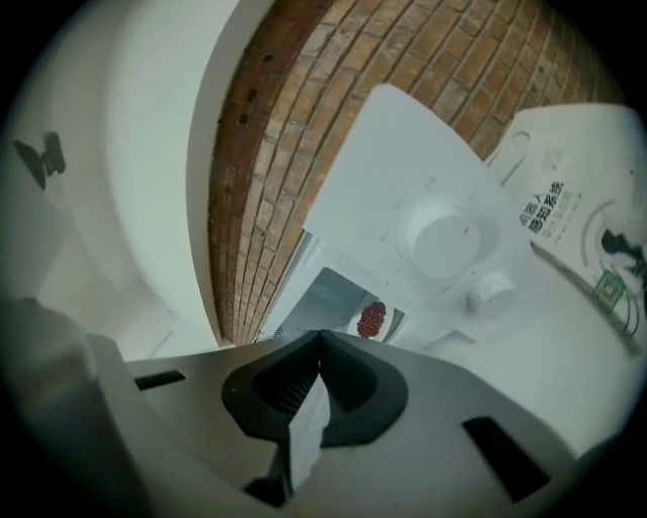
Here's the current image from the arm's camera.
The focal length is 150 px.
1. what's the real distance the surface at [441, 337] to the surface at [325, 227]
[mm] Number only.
248
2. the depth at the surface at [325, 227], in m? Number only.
0.101
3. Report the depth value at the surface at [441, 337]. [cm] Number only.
18.4
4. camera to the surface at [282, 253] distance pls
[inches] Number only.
22.3
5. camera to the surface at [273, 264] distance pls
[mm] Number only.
613
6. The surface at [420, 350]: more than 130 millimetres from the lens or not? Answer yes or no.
yes
